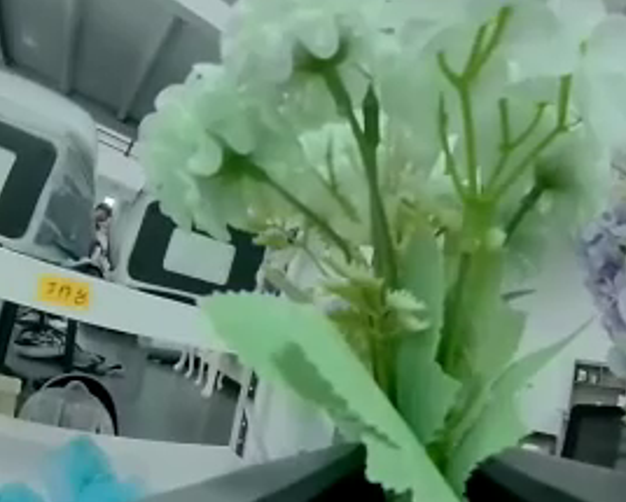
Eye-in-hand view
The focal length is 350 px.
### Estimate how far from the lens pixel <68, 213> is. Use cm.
That's 51.3 centimetres.

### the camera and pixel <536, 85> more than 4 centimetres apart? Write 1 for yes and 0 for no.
1

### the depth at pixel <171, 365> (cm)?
Depth: 364.3 centimetres.

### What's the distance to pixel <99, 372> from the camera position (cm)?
Maybe 266.6 centimetres.

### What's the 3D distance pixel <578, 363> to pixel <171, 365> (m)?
About 4.457 metres apart.

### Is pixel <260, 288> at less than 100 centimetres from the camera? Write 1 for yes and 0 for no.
1

